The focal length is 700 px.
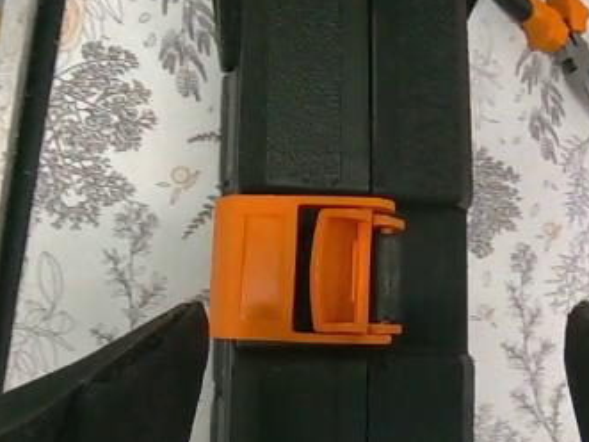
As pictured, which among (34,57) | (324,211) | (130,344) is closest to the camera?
(130,344)

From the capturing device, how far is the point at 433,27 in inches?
7.81

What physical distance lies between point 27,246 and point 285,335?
0.528 feet

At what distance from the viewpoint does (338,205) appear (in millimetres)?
177

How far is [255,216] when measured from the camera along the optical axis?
178 millimetres

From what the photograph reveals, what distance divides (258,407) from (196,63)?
0.636 ft

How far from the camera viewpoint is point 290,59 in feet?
0.620

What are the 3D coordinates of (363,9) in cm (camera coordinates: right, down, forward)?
(1.9, -5.8, 19.3)

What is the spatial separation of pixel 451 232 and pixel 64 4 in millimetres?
211

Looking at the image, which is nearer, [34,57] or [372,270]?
[372,270]

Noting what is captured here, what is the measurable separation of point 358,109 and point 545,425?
253 millimetres

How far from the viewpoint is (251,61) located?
0.191 m

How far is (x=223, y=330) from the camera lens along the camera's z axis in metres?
0.175

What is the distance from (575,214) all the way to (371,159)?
24.5 cm

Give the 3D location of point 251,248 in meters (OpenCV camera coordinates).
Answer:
(-0.010, 0.007, 0.177)

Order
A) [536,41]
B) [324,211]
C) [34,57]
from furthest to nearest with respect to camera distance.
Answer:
[536,41], [34,57], [324,211]

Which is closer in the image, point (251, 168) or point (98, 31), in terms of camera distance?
point (251, 168)

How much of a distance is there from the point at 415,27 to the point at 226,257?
0.084m

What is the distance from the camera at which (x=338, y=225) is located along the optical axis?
0.177 m

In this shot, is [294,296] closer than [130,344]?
No

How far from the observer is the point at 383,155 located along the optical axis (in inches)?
7.29

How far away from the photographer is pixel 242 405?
0.177m

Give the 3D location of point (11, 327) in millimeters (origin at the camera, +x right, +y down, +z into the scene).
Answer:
(-112, 42, 293)
